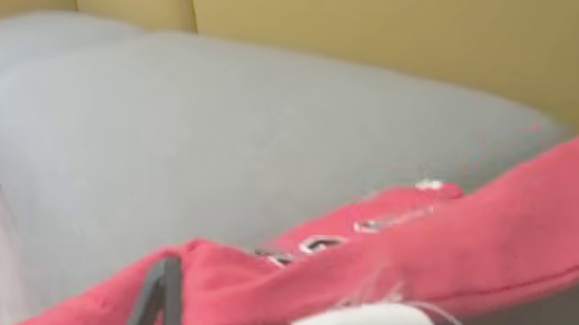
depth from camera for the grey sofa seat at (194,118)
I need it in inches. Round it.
Looks like 27in.
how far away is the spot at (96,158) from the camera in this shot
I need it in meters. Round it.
Its depth is about 0.63m.
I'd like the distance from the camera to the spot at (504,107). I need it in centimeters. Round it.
Close to 70cm.
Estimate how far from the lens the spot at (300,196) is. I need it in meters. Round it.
Around 0.51m.
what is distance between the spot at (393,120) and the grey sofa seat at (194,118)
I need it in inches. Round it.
About 9in, straight-line.
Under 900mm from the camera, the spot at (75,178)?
yes
